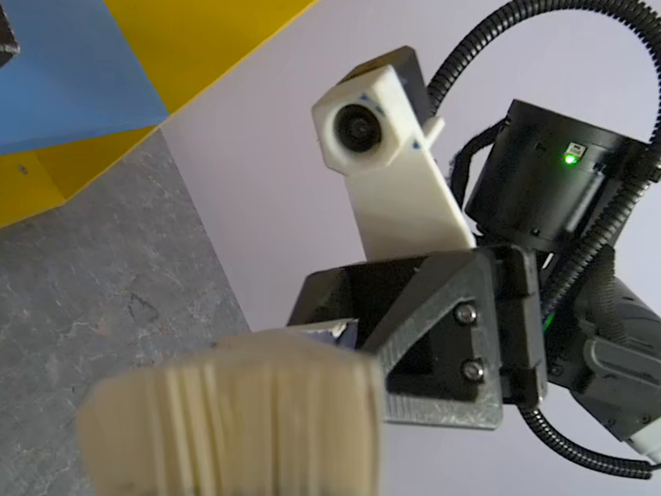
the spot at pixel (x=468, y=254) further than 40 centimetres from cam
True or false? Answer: False.
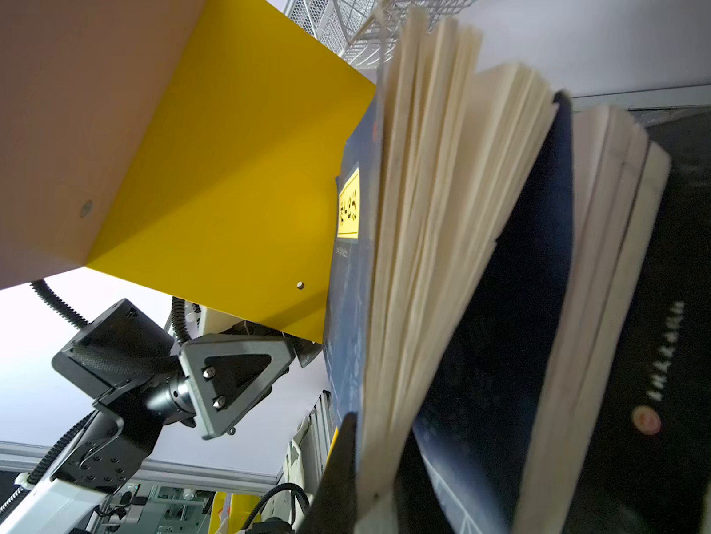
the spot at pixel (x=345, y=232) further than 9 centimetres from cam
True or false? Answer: True.
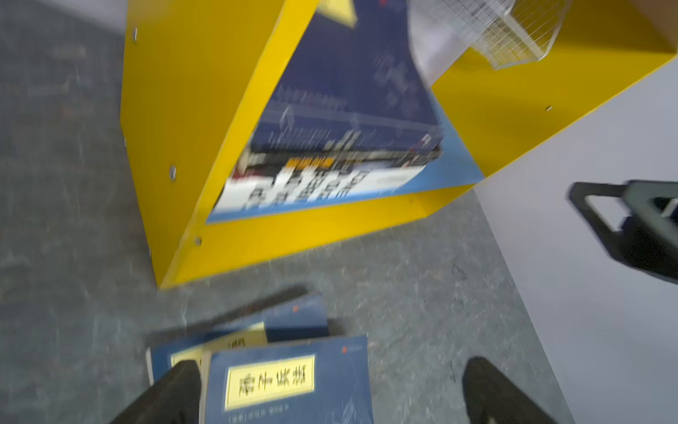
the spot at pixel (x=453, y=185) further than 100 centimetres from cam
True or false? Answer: False.
